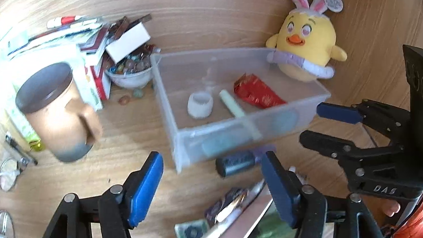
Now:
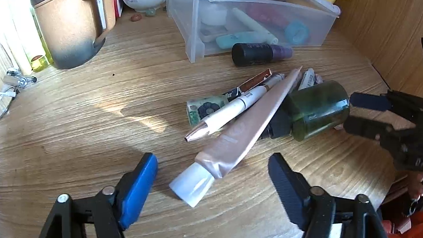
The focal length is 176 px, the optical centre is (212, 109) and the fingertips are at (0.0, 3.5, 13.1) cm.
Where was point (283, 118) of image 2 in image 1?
out of view
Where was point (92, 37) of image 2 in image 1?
[83, 140]
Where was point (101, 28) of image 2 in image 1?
[91, 131]
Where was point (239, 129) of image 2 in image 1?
out of view
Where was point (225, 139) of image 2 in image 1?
out of view
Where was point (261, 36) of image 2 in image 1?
[246, 133]
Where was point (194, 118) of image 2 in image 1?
out of view
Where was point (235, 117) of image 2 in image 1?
out of view
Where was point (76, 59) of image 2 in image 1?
[72, 157]
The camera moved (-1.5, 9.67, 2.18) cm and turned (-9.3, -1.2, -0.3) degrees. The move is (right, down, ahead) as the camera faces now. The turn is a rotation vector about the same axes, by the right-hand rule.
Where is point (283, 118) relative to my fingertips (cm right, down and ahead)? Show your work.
Match in image 1: out of view, so can't triangulate
Depth: about 12.6 cm
Right of the camera: about 5.4 cm
Down from the camera: about 0.6 cm
From the fingertips = (right, down, depth) - fingertips = (5.4, 0.6, 12.6) - (0.0, 3.5, 13.1) = (5.4, -2.9, -0.5) cm
Is that point where the fingertips would close? no
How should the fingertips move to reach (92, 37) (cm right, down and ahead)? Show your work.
Match in image 1: (83, 140)
Lens distortion: too large to triangulate
Depth: about 16.4 cm
Right of the camera: about -14.7 cm
Down from the camera: about -8.8 cm
From the fingertips = (right, down, depth) - fingertips = (-14.7, -8.8, 16.4) - (0.0, 3.5, 13.1) = (-14.7, -12.3, 3.3) cm
Is that point where the fingertips would close? no
